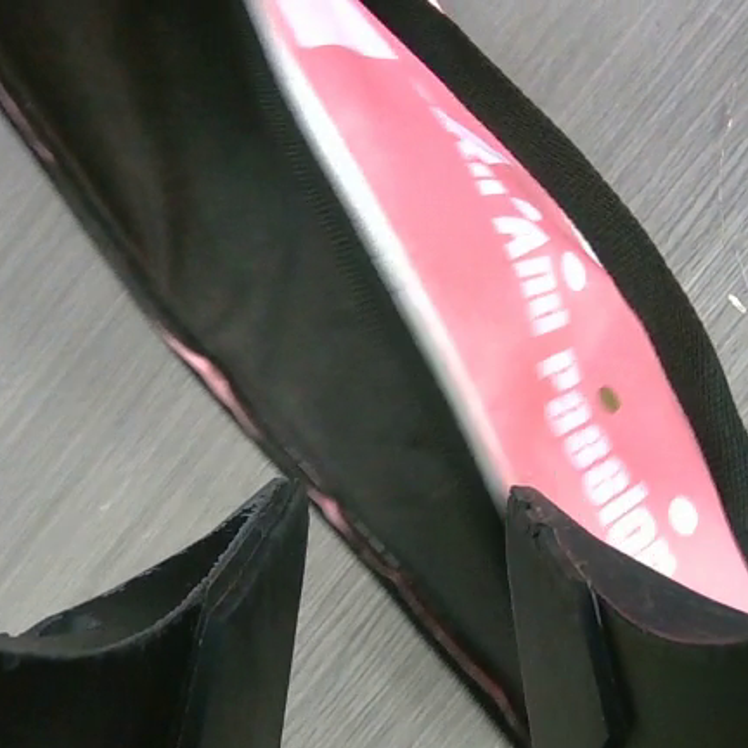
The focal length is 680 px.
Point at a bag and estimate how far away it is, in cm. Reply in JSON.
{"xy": [482, 264], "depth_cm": 24.1}
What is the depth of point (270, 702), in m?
0.114
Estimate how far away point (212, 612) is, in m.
0.082
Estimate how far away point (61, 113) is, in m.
0.310
